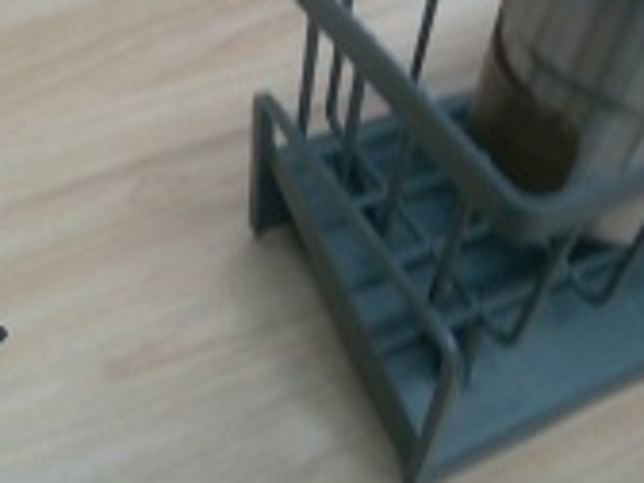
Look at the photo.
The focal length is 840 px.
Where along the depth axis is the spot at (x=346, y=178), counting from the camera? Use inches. Somewhere near 9.0 in.
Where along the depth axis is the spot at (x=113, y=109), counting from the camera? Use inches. Somewhere near 11.5 in.
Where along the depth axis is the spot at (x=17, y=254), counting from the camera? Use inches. Somewhere near 9.7 in.
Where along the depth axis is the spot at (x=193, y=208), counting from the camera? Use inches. Somewhere near 10.4 in.
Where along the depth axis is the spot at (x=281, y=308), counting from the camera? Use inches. Somewhere near 9.7 in.
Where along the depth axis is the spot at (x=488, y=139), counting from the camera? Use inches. Somewhere near 8.3 in.
